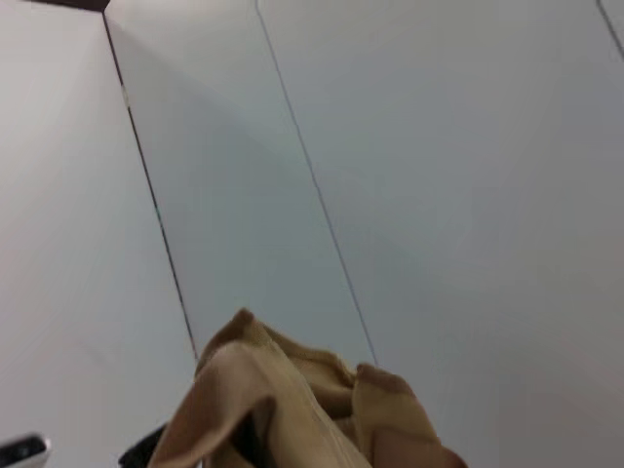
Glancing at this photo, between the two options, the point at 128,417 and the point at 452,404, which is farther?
the point at 128,417

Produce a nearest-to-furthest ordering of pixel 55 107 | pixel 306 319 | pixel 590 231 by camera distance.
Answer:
pixel 590 231
pixel 306 319
pixel 55 107

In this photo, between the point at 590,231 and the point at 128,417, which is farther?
the point at 128,417

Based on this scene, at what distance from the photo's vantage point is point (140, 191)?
1052 millimetres

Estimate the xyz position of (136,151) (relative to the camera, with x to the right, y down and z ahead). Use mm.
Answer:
(-327, -150, 1063)

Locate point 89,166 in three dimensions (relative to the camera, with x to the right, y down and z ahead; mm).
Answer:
(-386, -117, 1002)

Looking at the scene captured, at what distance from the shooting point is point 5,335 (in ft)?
2.813

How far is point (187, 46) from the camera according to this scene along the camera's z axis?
928 mm

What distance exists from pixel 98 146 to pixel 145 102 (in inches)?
4.57

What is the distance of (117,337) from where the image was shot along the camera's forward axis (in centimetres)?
95.6

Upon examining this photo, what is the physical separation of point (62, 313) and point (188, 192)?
0.888ft

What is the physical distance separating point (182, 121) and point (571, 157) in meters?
0.671

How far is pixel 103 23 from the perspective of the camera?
107.7 centimetres

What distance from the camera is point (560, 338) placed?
1.629ft

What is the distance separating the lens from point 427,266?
0.599 metres

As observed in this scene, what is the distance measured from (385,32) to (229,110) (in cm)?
32.8

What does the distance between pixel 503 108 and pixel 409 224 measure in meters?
0.155

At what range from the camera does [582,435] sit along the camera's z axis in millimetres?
491

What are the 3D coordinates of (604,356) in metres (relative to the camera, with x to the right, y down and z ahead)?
(0.225, 0.095, 0.468)

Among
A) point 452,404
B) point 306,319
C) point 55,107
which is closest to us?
point 452,404

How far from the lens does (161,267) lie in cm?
103.9

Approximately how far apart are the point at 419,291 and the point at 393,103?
0.195 meters

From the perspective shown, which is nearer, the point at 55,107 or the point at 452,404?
the point at 452,404
